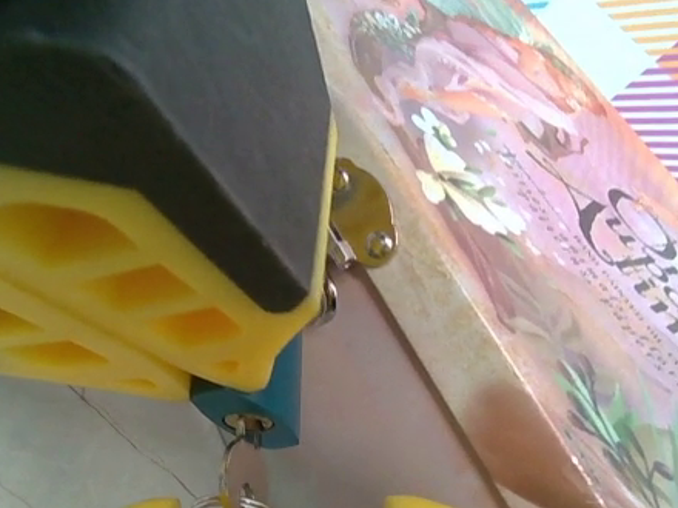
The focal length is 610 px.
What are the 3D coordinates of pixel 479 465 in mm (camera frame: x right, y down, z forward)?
(23, 35, 100)

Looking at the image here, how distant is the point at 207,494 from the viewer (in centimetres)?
14.4

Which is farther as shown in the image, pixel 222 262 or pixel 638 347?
pixel 638 347

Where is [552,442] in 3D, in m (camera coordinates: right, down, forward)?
(0.032, 0.028, 0.092)

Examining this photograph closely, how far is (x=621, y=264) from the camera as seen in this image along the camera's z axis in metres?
0.156

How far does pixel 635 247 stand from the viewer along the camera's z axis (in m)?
0.171

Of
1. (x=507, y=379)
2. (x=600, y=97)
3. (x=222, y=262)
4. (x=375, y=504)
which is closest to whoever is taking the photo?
(x=222, y=262)

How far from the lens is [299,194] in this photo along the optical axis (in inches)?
2.20

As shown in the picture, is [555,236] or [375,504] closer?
[375,504]

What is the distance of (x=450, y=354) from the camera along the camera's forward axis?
102 millimetres

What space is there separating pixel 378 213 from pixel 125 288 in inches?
2.41

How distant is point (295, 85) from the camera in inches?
2.33

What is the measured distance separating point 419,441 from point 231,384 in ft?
0.148

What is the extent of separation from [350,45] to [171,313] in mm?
96

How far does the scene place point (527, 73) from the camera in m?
0.210

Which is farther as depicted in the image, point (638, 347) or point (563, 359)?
point (638, 347)

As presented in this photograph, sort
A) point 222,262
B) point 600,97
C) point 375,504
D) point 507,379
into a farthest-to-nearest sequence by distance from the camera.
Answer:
point 600,97, point 375,504, point 507,379, point 222,262

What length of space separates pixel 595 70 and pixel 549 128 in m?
0.354

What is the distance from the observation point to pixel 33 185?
38mm

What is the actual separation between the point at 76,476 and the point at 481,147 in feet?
0.395

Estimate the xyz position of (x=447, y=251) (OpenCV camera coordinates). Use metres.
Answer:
(0.018, 0.000, 0.107)

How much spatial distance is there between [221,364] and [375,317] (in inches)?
1.81

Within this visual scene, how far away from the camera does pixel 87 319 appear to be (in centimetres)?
5.9
